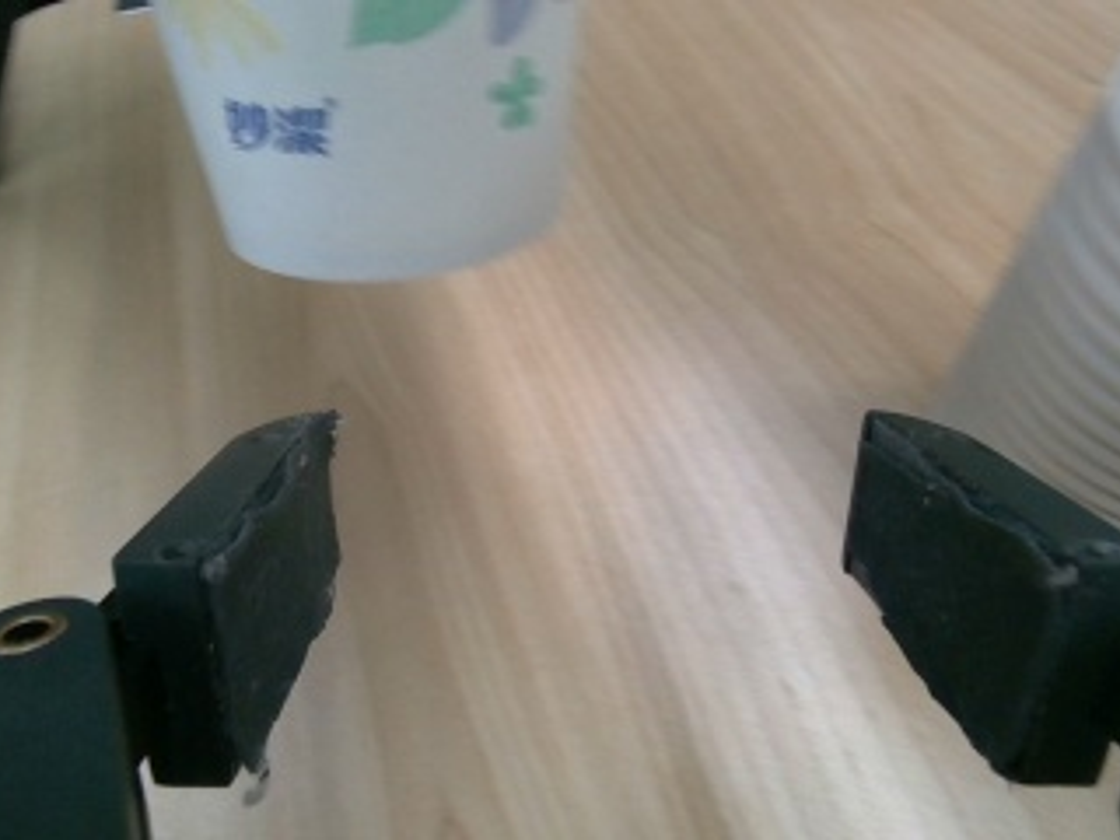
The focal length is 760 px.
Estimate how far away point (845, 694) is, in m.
0.167
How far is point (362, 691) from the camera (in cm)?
18.1
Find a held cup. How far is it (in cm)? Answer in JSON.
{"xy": [376, 120], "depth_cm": 9.3}
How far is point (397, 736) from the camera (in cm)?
17.4
